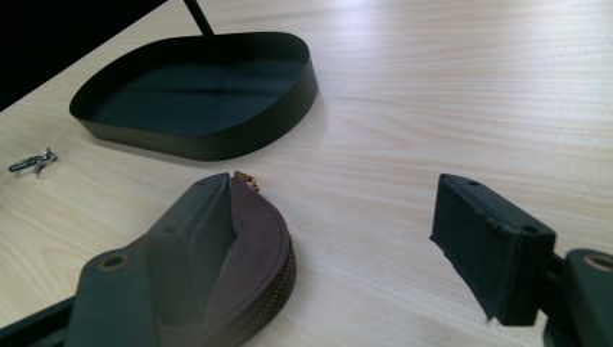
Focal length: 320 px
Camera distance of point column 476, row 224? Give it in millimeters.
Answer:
76mm
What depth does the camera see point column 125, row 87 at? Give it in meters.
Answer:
0.407m
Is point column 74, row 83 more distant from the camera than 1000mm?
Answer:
no
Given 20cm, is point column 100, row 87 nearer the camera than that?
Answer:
no
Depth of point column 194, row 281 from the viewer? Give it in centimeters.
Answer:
7.3cm
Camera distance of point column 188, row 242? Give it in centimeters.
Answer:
7.0cm
